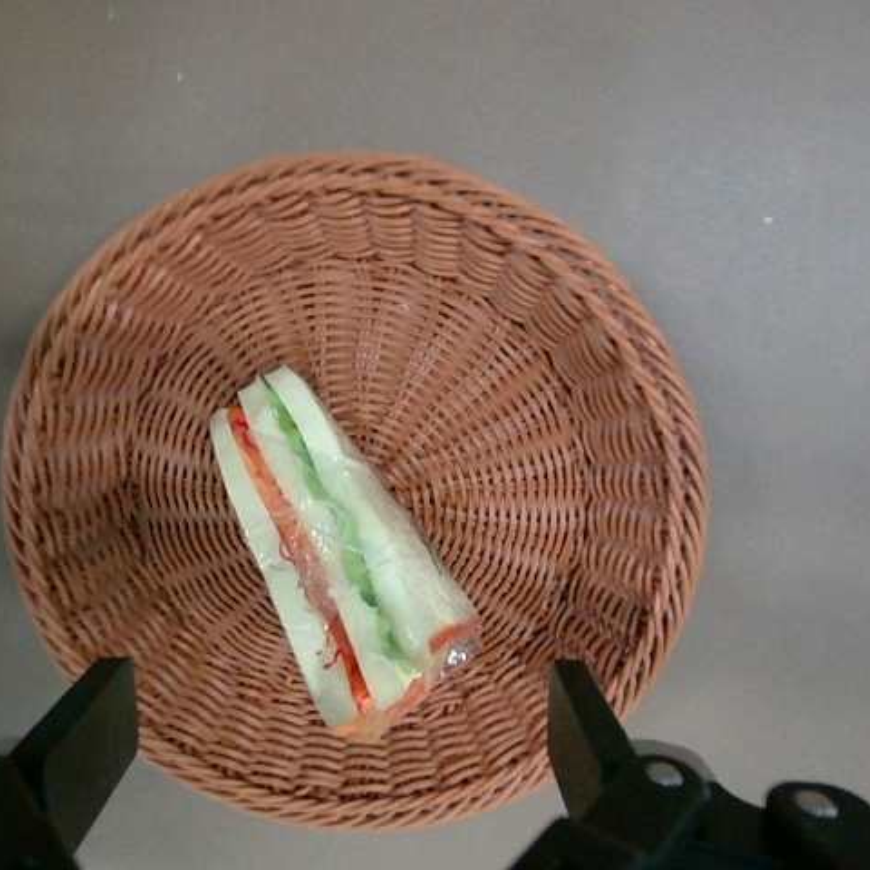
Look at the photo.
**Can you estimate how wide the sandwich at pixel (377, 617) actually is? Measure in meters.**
0.061 m

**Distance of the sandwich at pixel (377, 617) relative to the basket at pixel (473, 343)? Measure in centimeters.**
13.2 cm

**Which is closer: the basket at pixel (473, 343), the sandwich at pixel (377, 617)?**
The sandwich

